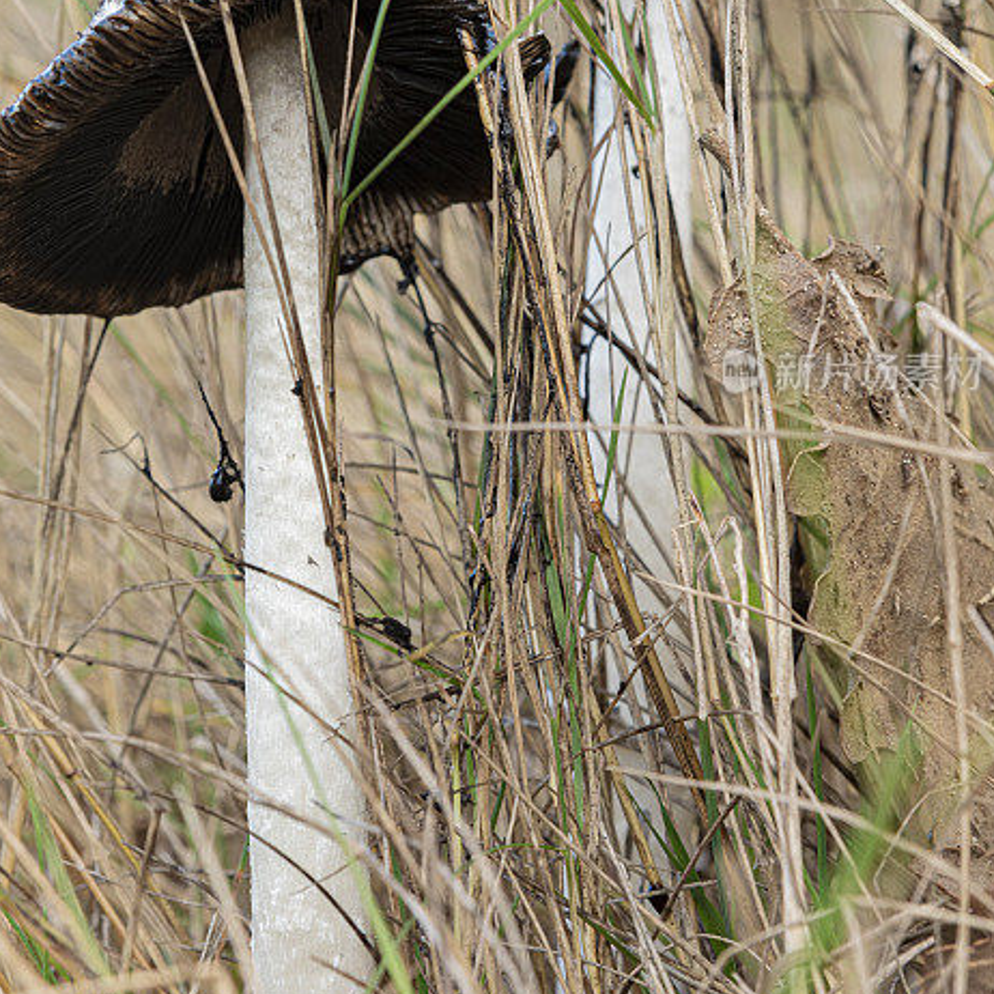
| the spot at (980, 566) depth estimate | 340 mm |
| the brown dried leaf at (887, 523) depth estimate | 342 mm |
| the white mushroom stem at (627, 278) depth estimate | 452 mm |
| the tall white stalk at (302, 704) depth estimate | 323 mm |
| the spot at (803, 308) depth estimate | 346 mm |
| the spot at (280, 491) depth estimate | 347 mm |
